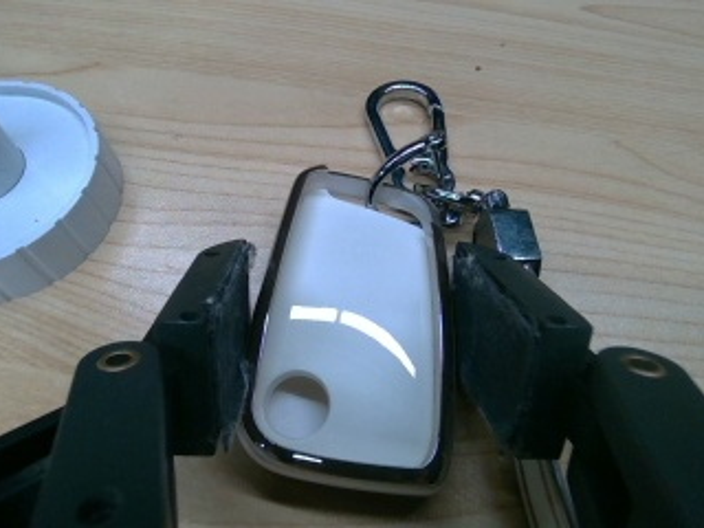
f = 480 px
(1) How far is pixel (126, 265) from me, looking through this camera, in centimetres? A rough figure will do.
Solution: 11cm
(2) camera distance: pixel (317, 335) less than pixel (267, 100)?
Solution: yep
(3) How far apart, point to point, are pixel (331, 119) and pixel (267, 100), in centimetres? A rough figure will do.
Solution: 2cm
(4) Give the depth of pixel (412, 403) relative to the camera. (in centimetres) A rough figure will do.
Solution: 9cm
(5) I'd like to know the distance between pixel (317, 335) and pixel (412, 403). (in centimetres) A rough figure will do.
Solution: 2cm
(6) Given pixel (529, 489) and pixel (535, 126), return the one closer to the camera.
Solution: pixel (529, 489)
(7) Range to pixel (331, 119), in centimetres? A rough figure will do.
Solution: 14cm
